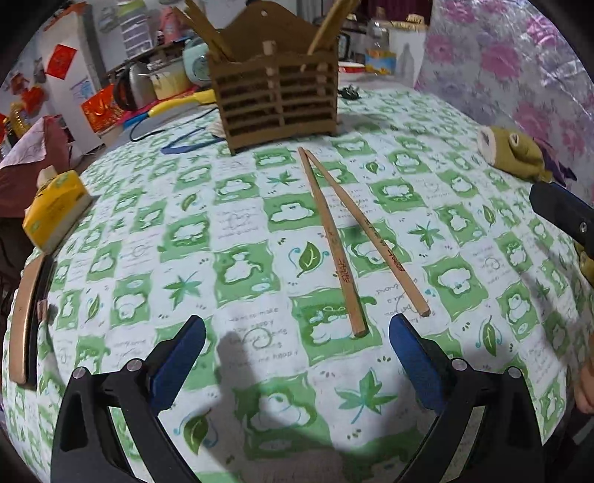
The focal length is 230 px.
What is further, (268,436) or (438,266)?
(438,266)

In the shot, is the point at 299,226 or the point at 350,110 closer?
the point at 299,226

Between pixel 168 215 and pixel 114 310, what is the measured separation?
0.335ft

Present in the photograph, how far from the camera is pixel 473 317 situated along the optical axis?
116 mm

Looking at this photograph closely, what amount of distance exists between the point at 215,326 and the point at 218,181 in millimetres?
152

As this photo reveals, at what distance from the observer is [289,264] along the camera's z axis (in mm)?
152

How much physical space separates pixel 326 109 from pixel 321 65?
0.059 meters

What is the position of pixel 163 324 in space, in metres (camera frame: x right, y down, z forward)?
(-0.089, 0.047, 0.127)

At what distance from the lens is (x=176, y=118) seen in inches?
16.67

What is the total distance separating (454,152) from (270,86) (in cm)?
25.9

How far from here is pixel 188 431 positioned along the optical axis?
0.085 m

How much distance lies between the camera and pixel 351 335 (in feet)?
0.393

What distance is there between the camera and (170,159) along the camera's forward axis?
0.865 ft

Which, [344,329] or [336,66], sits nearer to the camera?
[344,329]

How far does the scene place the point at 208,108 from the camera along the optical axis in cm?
43.2

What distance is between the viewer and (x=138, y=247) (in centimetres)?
16.9

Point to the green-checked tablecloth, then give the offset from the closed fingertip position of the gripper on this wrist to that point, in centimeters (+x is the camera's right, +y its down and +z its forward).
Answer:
(149, 242), offset (-13.2, -4.5, 4.1)

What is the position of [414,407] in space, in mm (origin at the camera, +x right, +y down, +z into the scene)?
(62, 82, 89)
